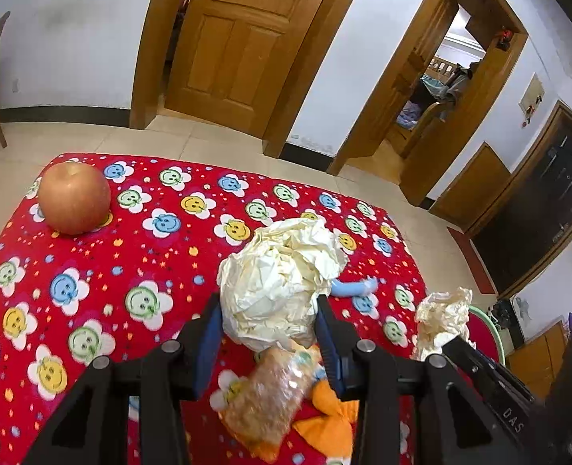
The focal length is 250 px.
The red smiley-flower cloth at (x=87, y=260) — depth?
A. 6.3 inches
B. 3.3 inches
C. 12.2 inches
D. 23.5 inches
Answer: A
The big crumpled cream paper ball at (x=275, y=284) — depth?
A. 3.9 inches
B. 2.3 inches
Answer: A
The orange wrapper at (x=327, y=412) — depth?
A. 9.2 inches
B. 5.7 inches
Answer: B
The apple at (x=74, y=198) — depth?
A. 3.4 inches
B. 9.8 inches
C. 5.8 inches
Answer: C
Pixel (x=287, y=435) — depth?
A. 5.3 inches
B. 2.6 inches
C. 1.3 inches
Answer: A
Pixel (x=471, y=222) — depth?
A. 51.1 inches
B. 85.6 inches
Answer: B
